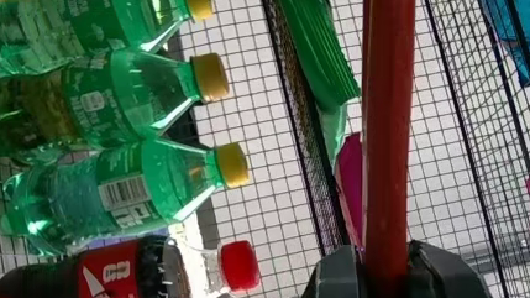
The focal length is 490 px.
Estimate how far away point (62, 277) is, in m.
0.26
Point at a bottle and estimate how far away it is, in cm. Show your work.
Location: (131, 189)
Opposite edges: (1, 222), (246, 163)
Span in the image = √((246 − 1)² + (222 − 163)²) = 252 px
Actual span ≈ 16.0 cm
Distance = focal length × actual span / span in the image = 490 × 16.0 / 252 = 31.1 cm
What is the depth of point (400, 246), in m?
0.08
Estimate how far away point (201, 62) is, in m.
0.33
